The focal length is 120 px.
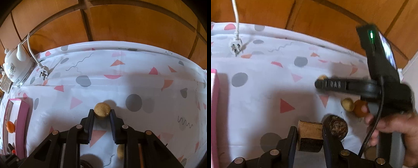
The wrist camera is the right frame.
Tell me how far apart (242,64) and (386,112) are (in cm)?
23.8

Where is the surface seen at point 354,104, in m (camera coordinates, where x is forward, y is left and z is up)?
(0.242, -0.086, -0.043)

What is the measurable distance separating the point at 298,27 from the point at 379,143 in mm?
370

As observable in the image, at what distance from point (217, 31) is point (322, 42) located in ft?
1.120

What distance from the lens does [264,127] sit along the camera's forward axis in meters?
0.138

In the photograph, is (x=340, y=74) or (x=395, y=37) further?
(x=395, y=37)

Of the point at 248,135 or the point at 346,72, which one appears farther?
the point at 346,72

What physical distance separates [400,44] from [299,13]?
0.535m

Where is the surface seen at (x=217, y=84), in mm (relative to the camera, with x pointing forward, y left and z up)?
(136, 144, 4)

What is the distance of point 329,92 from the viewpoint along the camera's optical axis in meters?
0.255

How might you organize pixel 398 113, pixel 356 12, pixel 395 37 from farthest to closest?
pixel 395 37, pixel 356 12, pixel 398 113

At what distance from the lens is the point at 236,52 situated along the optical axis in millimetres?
222

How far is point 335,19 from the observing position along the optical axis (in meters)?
0.358

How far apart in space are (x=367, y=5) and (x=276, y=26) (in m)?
0.320

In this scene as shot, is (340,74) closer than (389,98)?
No

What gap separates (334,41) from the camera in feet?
1.377

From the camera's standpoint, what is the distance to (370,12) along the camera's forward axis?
0.351 m

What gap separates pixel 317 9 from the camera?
321mm

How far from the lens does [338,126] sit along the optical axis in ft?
0.551

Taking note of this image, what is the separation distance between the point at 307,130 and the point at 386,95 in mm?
88

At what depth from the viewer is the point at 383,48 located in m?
0.118

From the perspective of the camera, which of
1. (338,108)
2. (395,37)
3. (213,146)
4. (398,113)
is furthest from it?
(395,37)

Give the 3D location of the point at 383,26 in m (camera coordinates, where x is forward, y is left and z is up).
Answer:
(0.404, -0.294, 0.253)
